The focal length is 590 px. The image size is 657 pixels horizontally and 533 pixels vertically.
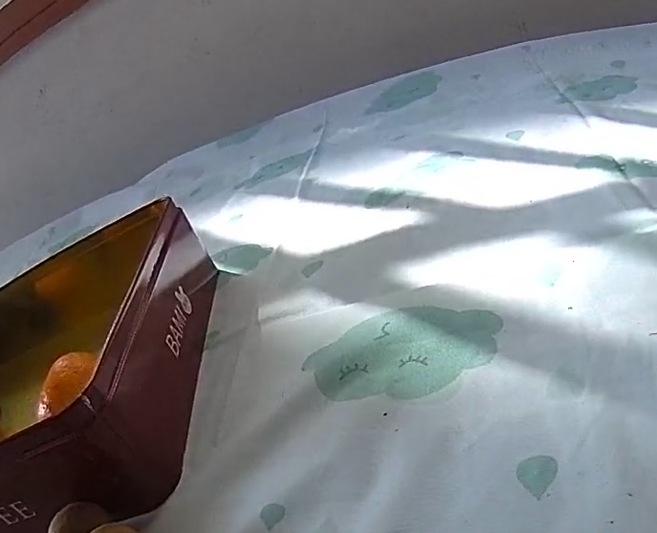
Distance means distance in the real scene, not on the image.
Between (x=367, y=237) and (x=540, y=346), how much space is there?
0.403 feet

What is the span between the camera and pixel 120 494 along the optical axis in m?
0.183

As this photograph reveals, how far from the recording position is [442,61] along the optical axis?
2.005ft

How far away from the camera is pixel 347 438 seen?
180mm

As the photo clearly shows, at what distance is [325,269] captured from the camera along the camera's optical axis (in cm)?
27.5

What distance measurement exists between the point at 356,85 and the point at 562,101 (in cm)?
32.8

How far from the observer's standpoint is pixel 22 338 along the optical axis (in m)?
0.355

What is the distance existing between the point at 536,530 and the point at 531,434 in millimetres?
31

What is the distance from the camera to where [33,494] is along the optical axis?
0.595 feet

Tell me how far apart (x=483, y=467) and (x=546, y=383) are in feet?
0.115

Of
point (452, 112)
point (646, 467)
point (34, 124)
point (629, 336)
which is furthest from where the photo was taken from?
point (34, 124)

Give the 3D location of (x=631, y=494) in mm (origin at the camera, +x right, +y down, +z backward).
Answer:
(76, 53, -124)

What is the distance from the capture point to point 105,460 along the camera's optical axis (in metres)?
0.176

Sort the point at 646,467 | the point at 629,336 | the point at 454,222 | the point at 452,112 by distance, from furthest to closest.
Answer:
the point at 452,112 → the point at 454,222 → the point at 629,336 → the point at 646,467

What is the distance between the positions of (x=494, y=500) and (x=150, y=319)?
14.8cm

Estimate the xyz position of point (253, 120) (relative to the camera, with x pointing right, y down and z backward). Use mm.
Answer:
(-87, -176, -685)

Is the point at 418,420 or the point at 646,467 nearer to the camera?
the point at 646,467

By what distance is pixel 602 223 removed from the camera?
22.5 centimetres

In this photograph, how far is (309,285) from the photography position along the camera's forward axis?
0.270 metres

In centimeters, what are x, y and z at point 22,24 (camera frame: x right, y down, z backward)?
(-37.9, -33.4, -63.9)

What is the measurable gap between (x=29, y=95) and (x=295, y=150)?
47.1cm

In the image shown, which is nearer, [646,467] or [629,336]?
[646,467]

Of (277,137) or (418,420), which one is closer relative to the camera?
(418,420)
